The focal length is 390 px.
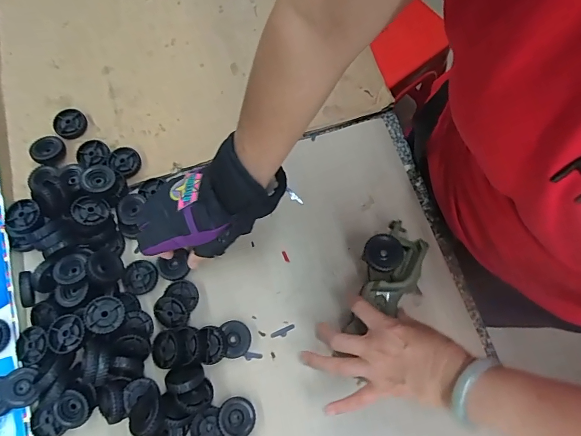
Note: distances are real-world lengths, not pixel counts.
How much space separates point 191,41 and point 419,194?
427 mm

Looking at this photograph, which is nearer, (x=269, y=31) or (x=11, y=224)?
(x=269, y=31)

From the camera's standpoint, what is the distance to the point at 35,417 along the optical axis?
1.493ft

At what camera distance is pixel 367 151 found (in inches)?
22.49

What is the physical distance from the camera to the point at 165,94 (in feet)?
1.927

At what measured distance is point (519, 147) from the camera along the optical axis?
200mm

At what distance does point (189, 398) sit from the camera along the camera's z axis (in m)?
0.444

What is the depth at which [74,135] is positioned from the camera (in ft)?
1.838

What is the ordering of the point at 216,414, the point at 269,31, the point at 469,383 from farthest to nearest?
the point at 216,414 > the point at 469,383 > the point at 269,31

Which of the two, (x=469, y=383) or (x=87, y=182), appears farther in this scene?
(x=87, y=182)

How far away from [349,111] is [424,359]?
1.191 ft

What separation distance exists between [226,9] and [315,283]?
0.469m

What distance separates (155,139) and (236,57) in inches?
7.12

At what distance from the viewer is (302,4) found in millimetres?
270

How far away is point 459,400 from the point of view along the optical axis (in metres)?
0.334

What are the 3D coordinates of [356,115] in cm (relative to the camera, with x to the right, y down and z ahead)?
(9.8, -15.2, 57.7)

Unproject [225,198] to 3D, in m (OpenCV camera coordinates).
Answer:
(-0.070, -0.021, 0.416)

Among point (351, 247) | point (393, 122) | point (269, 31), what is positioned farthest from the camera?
point (393, 122)

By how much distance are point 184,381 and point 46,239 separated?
24.5 cm

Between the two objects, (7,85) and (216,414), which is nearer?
(216,414)

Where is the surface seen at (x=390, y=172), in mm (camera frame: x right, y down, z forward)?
(145, -67, 563)

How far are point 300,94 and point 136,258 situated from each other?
0.324m

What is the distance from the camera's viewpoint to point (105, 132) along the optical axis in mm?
566
